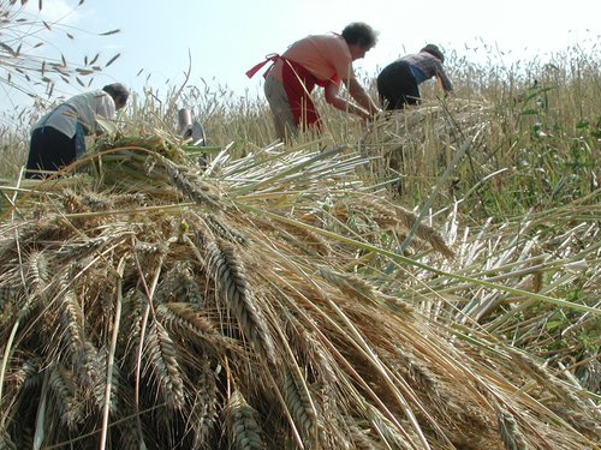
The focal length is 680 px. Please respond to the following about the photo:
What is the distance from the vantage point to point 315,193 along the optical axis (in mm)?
1824

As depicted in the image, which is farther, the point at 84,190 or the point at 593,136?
the point at 593,136

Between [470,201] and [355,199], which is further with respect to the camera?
[470,201]

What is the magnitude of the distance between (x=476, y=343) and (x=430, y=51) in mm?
6269

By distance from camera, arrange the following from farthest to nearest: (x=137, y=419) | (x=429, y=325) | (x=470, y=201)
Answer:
1. (x=470, y=201)
2. (x=429, y=325)
3. (x=137, y=419)

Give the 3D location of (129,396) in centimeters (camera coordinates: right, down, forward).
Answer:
(-28, 28, 114)

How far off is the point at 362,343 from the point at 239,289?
23 cm

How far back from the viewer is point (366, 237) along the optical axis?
201 cm

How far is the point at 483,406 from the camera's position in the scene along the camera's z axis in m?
1.14

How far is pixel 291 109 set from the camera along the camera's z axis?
18.5ft

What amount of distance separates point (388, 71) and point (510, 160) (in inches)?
122

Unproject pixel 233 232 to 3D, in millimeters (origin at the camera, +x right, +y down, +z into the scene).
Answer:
(-130, 14, 1330)

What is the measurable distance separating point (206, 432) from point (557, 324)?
1091 mm

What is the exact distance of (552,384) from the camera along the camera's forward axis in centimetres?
116

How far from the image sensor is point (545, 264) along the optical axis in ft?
5.33

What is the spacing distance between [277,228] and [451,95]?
4317 millimetres

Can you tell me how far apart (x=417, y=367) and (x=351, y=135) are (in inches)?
126

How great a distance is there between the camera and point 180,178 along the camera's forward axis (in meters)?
1.30

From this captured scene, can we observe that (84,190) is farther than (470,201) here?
No

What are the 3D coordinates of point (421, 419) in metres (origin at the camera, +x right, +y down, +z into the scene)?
(0.20, 0.33, 1.17)

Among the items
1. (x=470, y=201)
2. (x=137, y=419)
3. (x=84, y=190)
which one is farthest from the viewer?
(x=470, y=201)

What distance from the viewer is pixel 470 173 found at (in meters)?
3.22

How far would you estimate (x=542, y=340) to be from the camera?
1784mm
